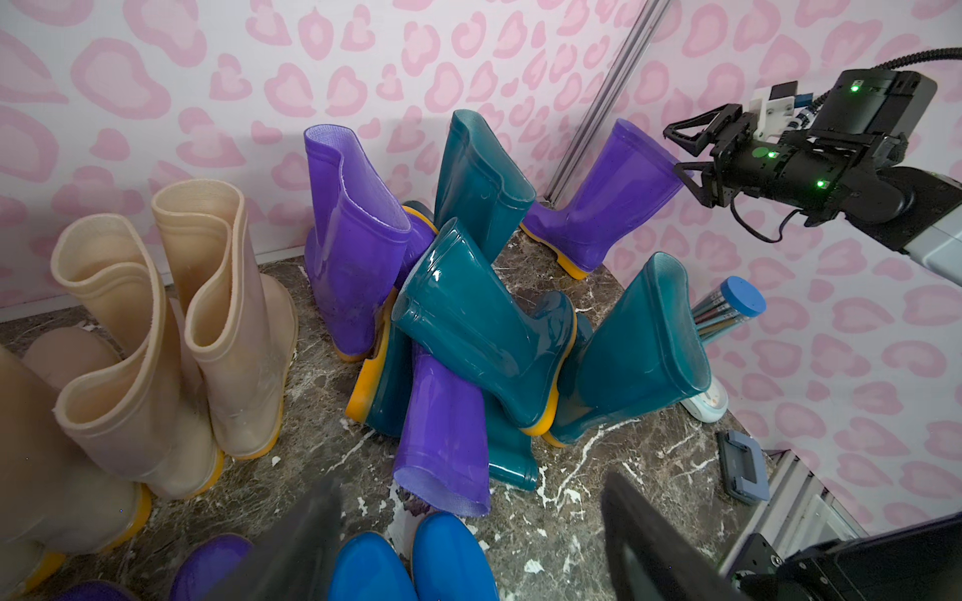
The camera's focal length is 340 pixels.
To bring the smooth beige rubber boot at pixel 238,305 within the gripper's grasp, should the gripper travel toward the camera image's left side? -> yes
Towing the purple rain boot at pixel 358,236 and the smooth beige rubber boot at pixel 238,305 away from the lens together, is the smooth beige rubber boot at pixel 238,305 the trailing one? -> yes
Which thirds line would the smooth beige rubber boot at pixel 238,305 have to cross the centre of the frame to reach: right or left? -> right
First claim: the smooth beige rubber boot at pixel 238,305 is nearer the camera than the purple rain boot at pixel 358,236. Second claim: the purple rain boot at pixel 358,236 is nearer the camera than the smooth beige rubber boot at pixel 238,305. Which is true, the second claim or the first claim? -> the first claim
